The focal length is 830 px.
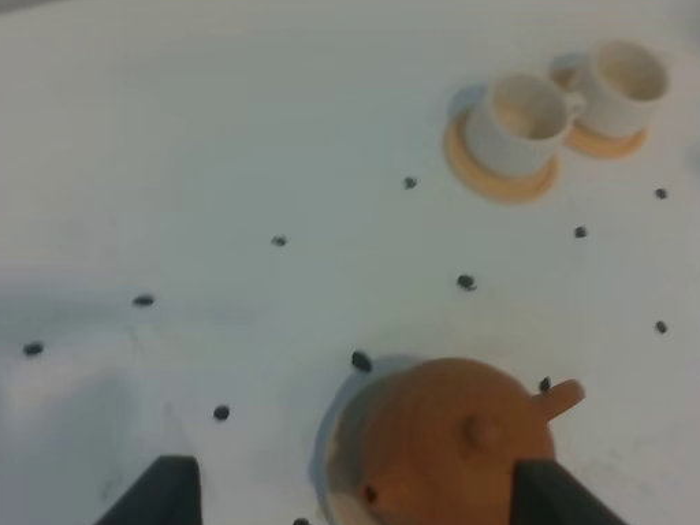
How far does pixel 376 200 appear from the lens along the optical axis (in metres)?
0.471

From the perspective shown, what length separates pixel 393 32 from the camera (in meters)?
0.545

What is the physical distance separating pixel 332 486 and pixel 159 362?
0.097 metres

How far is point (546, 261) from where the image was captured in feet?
1.566

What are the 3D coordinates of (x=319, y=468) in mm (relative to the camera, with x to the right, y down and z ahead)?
(-14, 92, 373)

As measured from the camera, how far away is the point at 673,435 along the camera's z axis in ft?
1.428

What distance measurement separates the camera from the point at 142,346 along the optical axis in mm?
383

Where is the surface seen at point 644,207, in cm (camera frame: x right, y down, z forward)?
(17.8, -3.3, 51.0)

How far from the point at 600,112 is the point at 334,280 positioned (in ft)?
0.675

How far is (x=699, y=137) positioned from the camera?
1.807 feet

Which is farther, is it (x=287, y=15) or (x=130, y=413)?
(x=287, y=15)

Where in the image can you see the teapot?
(451, 455)

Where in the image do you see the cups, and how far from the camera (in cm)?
[520,120], 50.8 cm

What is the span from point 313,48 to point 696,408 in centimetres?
30.4

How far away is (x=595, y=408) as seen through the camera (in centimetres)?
43.3

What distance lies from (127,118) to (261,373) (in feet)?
0.550

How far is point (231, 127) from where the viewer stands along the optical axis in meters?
0.473
